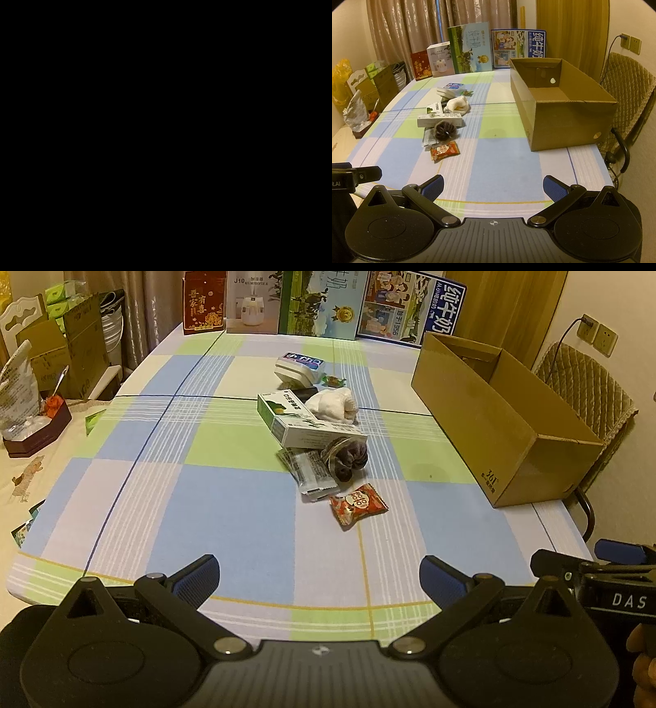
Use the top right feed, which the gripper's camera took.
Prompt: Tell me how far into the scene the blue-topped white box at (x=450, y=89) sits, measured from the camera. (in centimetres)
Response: 55.2 cm

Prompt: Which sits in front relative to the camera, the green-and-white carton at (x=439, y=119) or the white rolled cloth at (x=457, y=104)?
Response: the green-and-white carton

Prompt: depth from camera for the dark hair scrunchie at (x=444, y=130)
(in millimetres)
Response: 363 mm

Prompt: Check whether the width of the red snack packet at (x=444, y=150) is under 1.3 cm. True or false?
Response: false

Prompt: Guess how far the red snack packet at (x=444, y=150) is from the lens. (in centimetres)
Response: 34.1 cm

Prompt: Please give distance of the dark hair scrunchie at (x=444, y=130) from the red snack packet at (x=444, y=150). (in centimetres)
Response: 5.4 cm

